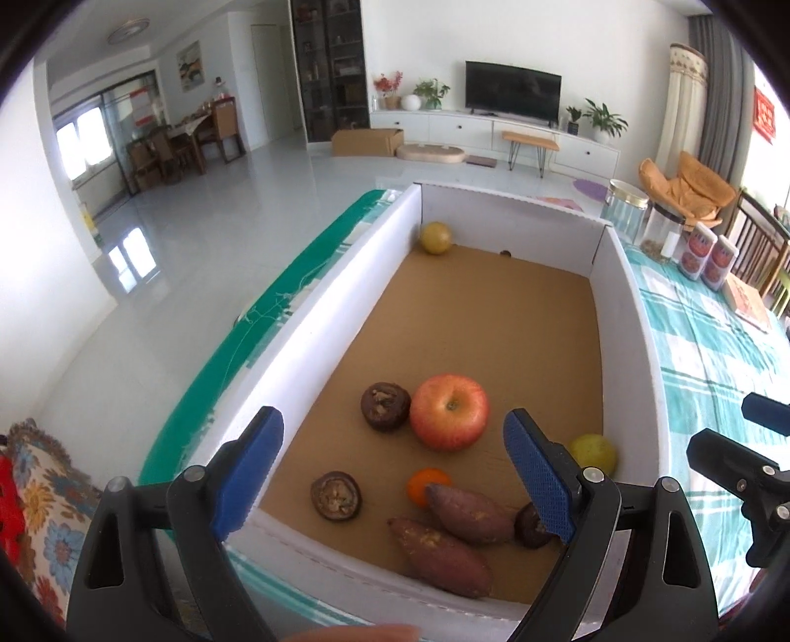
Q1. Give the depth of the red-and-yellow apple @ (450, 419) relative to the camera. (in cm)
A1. About 22.5 centimeters from the camera.

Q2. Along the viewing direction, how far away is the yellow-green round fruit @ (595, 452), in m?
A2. 0.194 meters from the camera.

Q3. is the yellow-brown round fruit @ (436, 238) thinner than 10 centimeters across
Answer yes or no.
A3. Yes.

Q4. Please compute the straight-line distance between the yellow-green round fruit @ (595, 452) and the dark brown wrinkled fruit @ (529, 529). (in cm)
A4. Best guess: 8.3 centimeters.

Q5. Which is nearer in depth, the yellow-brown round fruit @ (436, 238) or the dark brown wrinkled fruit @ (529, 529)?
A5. The closer one is the dark brown wrinkled fruit.

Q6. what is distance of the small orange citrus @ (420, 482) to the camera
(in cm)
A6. 21.2 centimeters from the camera.

